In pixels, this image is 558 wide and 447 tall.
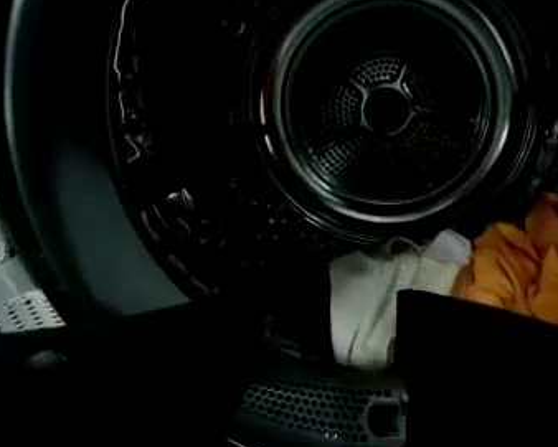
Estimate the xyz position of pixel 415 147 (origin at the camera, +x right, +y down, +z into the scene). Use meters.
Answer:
(0.275, -0.149, 0.440)

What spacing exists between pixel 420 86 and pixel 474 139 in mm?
155

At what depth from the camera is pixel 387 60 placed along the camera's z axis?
0.397 m

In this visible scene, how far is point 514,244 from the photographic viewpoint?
18.0 cm

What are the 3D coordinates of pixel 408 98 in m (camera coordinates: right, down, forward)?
(0.255, -0.247, 0.410)

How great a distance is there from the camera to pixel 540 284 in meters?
0.137

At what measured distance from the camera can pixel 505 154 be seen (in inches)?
13.23

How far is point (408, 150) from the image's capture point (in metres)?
0.448

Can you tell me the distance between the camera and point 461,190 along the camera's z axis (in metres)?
0.409

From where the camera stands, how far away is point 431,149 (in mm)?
426

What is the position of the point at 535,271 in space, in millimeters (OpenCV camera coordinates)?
(213, 54, 149)

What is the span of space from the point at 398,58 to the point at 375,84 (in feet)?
0.241

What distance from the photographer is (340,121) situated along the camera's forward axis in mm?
485

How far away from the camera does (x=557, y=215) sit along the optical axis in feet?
0.464
